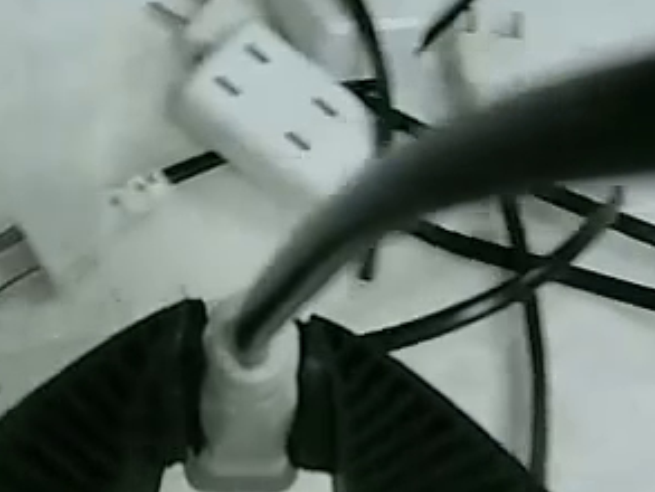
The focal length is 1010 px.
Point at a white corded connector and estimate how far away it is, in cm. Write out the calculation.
Position in the image: (247, 396)
Edge pixels: (201, 394), (294, 407)
Span in pixels = sqrt((294 - 201)^2 + (407 - 394)^2) = 94 px
Actual span: about 1.2 cm
Distance = focal length * actual span / span in pixels = 1010 * 1.2 / 94 = 12.9 cm
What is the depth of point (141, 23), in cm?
28.4
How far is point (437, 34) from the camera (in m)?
0.279
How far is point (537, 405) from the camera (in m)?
0.227
